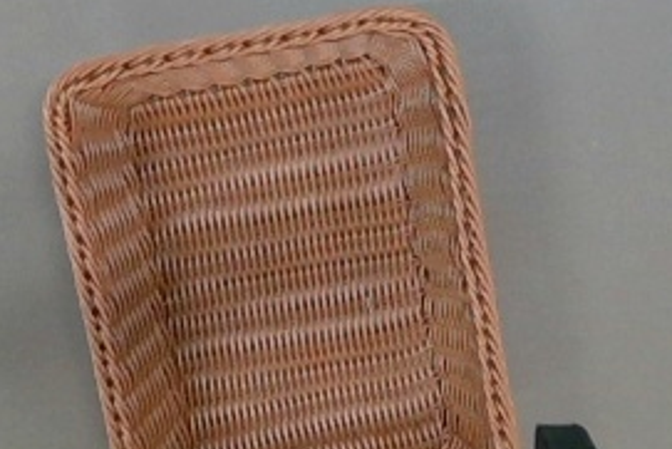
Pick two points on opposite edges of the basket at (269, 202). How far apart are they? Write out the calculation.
Actual size ~ 24.2 cm
Edges: (90, 336), (486, 270)
Apparent size = sqrt((486 - 90)**2 + (336 - 270)**2) = 401 px
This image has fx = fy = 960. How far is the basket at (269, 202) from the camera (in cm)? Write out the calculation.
Depth = focal length * actual size / apparent size = 960 * 24.2 / 401 = 57.9 cm
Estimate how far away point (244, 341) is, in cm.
63.7
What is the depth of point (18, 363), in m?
0.643
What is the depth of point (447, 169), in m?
0.568
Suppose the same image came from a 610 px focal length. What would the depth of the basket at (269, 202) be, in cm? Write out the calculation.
Depth = focal length * actual size / apparent size = 610 * 24.2 / 401 = 36.8 cm
